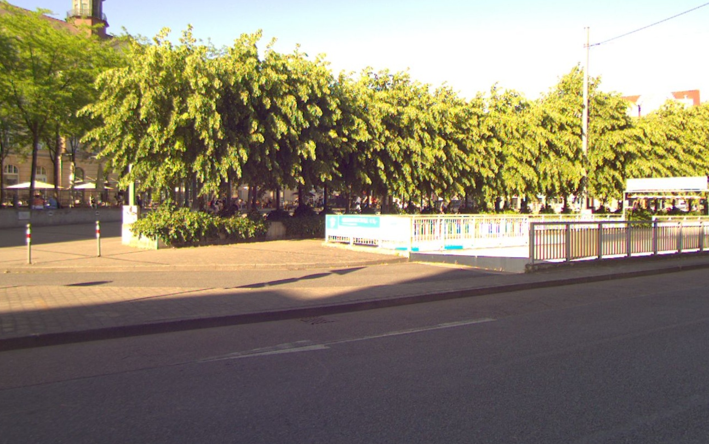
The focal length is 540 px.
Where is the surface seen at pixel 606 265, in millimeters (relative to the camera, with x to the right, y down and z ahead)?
(5790, 964, 13287)

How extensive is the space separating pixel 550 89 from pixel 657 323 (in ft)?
88.1

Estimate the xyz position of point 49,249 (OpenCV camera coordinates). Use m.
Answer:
(-8.77, 0.78, 14.67)

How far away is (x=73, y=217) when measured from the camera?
94.2 ft

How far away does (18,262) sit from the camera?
40.7ft

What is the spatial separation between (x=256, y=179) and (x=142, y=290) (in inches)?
477

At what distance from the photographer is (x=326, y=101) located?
22.0m

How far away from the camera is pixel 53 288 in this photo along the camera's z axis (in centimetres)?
823

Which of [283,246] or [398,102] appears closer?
[283,246]

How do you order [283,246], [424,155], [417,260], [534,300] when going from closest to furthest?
[534,300]
[417,260]
[283,246]
[424,155]

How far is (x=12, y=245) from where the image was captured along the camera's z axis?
15602 mm

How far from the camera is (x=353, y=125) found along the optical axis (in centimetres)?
2316

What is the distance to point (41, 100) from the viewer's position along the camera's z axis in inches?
1051

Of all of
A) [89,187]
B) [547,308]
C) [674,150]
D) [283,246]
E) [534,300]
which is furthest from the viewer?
[89,187]

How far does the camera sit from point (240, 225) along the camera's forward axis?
19.3 metres

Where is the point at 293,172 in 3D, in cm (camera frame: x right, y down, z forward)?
(-239, -183, 2061)

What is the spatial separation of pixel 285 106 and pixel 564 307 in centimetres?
1378

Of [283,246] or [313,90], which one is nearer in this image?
[283,246]

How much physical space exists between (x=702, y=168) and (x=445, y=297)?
31.3 metres

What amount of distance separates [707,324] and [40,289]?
369 inches

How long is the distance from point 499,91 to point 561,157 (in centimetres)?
472

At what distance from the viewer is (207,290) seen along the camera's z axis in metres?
8.52

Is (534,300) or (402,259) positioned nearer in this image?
(534,300)
